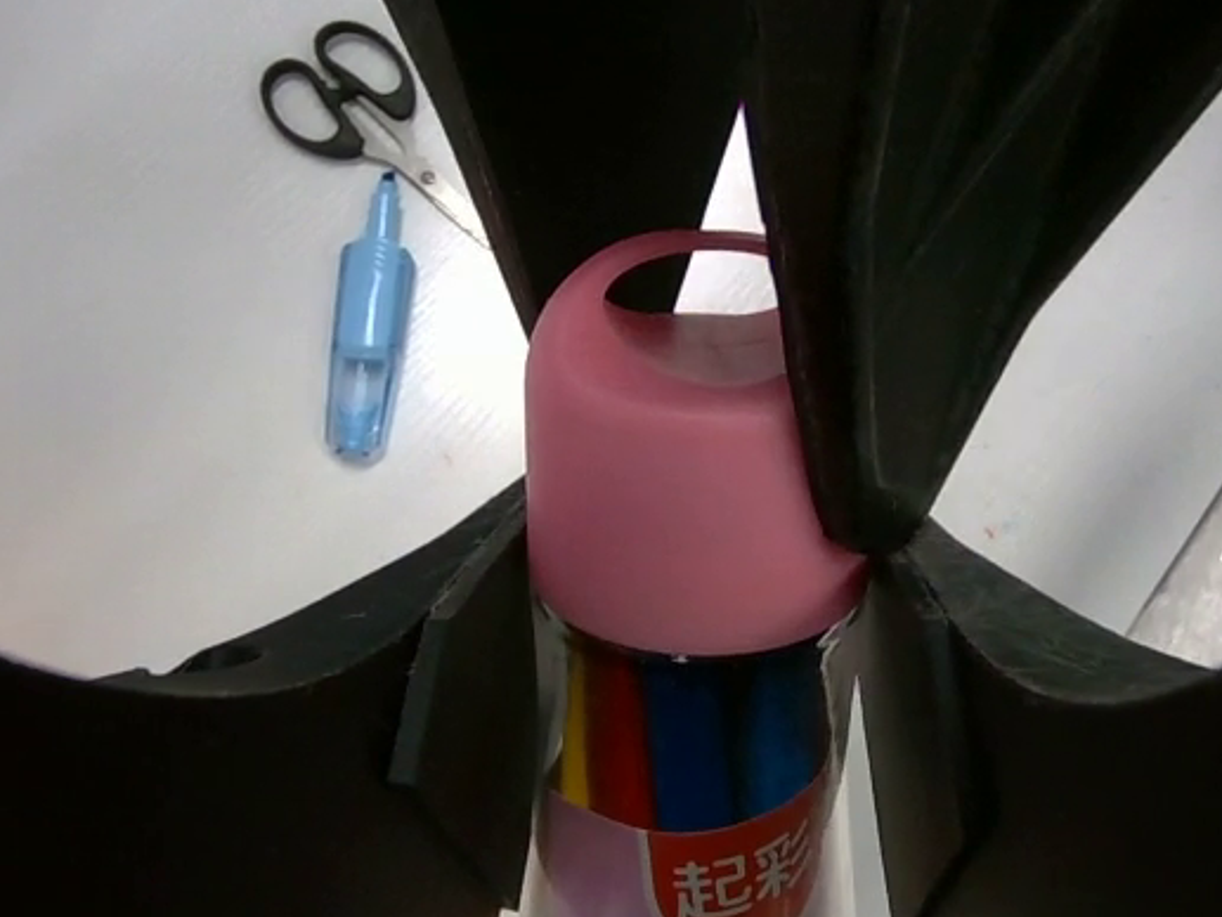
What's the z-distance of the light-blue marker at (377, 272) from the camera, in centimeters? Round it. Looks like 36 centimeters.
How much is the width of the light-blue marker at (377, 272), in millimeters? roughly 26 millimeters
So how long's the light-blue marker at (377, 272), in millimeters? Looks like 116 millimeters.
